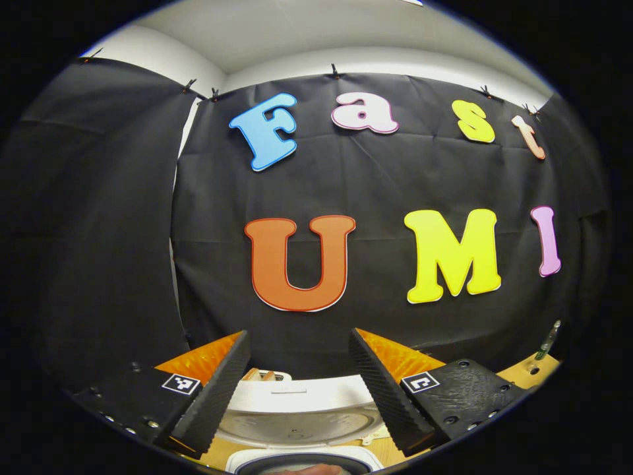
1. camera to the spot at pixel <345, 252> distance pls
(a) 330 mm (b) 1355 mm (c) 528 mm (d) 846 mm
c
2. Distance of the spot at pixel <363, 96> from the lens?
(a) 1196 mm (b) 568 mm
b
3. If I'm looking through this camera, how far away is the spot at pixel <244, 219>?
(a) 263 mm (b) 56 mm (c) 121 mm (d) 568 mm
d
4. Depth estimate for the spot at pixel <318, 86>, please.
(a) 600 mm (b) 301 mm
a
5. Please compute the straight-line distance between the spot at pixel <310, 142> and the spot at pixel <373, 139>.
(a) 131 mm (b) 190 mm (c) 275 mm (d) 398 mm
b
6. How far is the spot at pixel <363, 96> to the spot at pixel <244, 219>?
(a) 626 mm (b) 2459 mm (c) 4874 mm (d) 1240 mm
a
